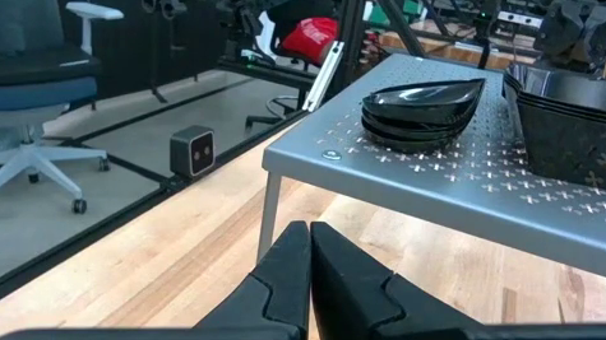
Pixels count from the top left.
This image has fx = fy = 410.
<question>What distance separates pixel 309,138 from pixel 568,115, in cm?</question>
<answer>11.3</answer>
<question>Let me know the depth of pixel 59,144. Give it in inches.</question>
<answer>89.0</answer>
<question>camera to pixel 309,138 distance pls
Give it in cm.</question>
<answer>21.0</answer>
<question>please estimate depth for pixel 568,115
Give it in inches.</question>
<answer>7.2</answer>
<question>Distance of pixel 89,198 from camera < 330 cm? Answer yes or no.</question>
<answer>Yes</answer>
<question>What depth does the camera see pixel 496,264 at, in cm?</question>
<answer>39.3</answer>
